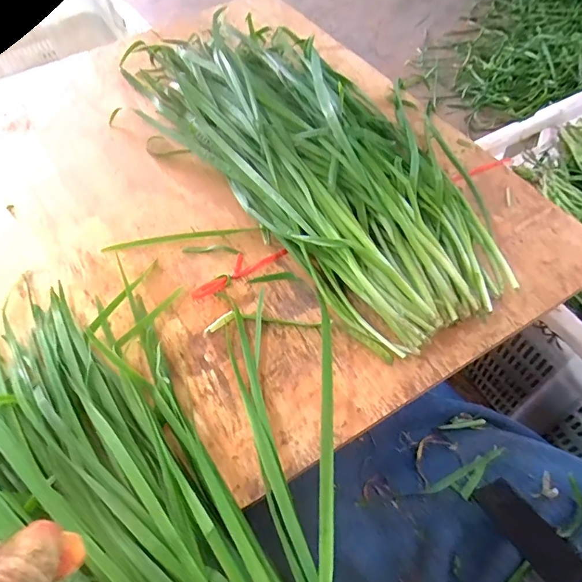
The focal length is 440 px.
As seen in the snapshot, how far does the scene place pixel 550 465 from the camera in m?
0.408

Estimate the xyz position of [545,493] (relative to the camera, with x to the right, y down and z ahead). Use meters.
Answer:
(0.222, 0.177, 0.379)

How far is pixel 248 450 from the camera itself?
295mm

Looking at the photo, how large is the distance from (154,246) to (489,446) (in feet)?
1.228

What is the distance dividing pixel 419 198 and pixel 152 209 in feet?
0.811

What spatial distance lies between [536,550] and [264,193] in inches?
13.81

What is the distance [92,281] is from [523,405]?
2.067 ft

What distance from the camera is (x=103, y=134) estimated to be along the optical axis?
49.6 cm

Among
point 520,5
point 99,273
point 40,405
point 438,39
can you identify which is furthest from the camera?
point 520,5

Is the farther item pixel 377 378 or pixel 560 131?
pixel 560 131

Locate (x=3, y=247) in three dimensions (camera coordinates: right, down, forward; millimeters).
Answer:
(-264, -40, 408)

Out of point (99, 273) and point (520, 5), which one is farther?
point (520, 5)

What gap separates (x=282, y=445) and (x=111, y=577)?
0.120 m

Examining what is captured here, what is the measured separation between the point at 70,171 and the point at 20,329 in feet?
0.628

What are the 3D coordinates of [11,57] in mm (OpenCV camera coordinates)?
(-604, -505, 968)

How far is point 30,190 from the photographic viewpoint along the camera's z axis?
0.451 metres

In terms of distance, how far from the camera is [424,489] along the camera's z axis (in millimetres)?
393

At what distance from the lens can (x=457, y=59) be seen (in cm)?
144.5

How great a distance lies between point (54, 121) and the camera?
518 mm

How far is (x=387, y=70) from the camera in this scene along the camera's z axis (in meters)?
1.452

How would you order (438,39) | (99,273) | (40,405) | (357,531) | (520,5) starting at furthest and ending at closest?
(520,5) → (438,39) → (99,273) → (357,531) → (40,405)

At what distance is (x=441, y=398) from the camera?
1.473ft

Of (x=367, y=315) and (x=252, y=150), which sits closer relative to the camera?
(x=367, y=315)
